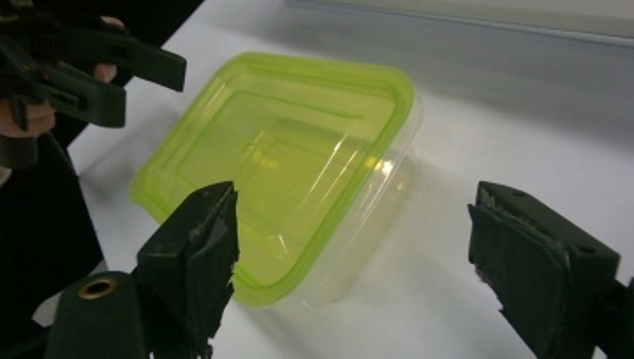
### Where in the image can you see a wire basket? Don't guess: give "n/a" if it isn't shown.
n/a

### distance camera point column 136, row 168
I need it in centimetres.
34.2 centimetres

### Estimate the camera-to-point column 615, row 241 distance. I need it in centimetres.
13.1 centimetres

